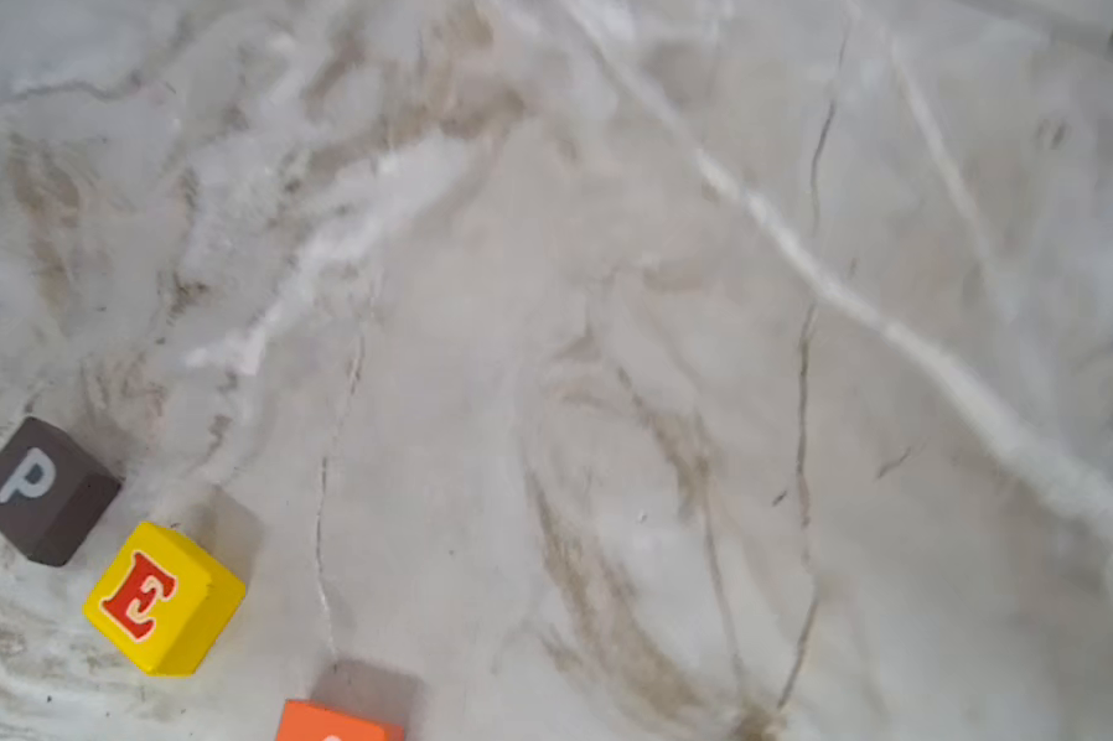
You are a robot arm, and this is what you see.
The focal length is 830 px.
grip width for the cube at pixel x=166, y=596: 3 cm
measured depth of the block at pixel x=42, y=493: 24 cm
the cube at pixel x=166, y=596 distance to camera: 22 cm
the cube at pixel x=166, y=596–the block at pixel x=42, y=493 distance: 5 cm
